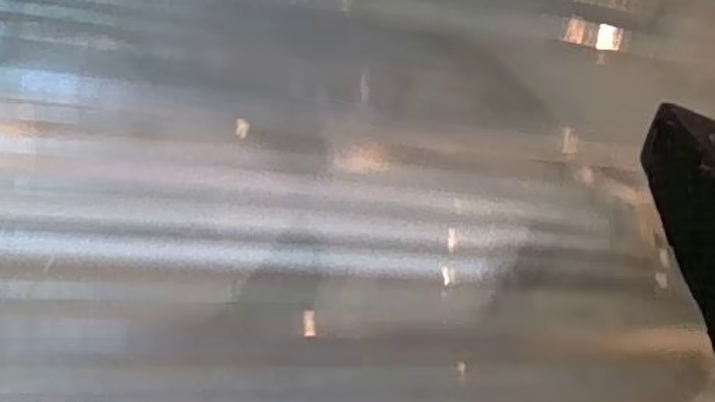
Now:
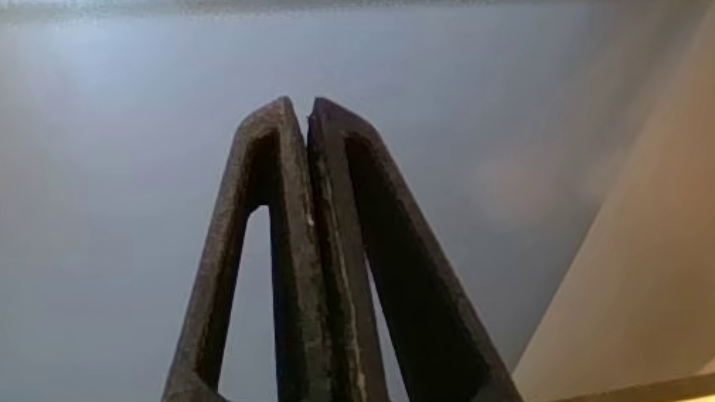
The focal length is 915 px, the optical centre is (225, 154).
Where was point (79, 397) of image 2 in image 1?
out of view
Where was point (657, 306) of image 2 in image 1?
out of view
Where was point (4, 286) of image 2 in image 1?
out of view
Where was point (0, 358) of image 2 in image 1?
out of view
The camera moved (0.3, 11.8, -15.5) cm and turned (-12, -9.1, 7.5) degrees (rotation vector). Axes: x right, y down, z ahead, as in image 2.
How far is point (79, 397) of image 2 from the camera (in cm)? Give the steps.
Same point in image 1: out of view, so can't triangulate
Depth ~ 71.4 cm
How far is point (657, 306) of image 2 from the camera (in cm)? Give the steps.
Same point in image 1: out of view, so can't triangulate
Depth ~ 100.6 cm
